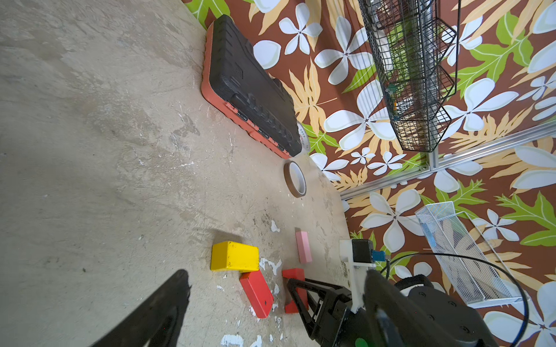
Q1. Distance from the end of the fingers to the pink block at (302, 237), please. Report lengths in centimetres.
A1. The gap between the jaw tips and the pink block at (302, 237) is about 34.7cm.

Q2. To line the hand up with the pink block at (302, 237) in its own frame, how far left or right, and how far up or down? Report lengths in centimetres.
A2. The alignment correction needed for the pink block at (302, 237) in the gripper's frame is 5.9cm to the right and 22.5cm down.

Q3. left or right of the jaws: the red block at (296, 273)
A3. Relative to my fingers, the red block at (296, 273) is on my right.

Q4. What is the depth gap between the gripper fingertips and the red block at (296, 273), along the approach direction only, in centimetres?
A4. Ignoring sideways offset, the red block at (296, 273) is ahead of the fingertips along the gripper's axis by 16.7cm.

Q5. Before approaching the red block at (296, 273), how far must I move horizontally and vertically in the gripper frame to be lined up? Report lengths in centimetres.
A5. To center the red block at (296, 273) on the tool axis, the gripper moves 3.7cm to the right and 21.4cm down.

